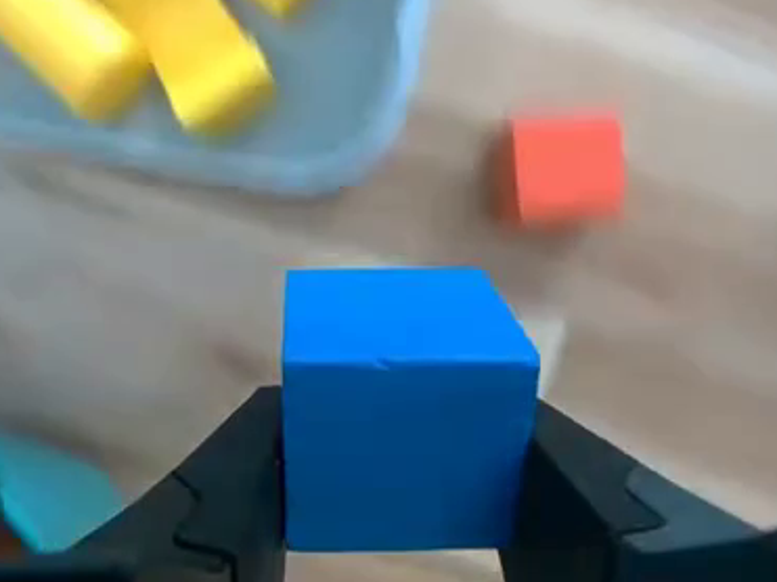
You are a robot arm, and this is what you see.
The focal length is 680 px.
<question>Would the blue cube make it through a 4.4 centimetres-wide passage? (Y/N)</question>
<answer>Y.</answer>
